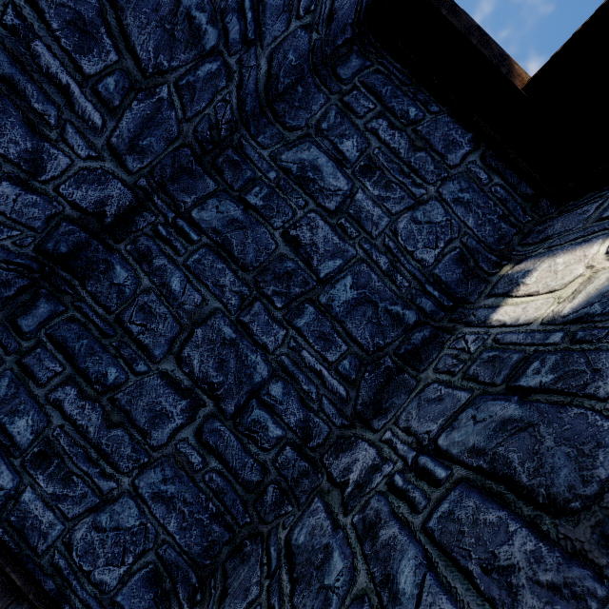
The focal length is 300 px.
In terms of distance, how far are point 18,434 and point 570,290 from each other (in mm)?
4310

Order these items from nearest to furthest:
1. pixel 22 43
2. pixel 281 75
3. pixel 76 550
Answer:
pixel 22 43 → pixel 76 550 → pixel 281 75

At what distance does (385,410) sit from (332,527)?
988 mm

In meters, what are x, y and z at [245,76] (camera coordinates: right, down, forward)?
(-0.53, -2.03, 2.71)

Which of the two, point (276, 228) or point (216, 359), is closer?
point (216, 359)

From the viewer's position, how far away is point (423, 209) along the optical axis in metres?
3.20

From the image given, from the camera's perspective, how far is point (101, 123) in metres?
2.08

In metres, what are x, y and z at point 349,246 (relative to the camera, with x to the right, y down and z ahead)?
(0.45, -0.58, 3.06)

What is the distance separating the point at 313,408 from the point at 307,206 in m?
1.97

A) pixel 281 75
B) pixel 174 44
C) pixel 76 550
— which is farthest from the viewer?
pixel 281 75

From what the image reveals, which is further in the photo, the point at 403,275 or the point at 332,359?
the point at 403,275

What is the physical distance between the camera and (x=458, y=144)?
3.36m

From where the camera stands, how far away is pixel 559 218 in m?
3.04

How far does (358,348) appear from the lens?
292 centimetres

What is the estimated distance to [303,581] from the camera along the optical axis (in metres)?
1.71

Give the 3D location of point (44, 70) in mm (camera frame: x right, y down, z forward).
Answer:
(-1391, -1249, 1628)

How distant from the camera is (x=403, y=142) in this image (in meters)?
3.30

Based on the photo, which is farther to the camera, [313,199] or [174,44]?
[313,199]

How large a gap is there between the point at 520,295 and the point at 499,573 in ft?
6.55

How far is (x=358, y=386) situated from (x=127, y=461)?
2108 mm

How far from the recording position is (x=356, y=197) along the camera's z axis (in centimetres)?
315

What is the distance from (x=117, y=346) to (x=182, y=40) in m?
2.41

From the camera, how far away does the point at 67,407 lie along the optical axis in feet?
8.55
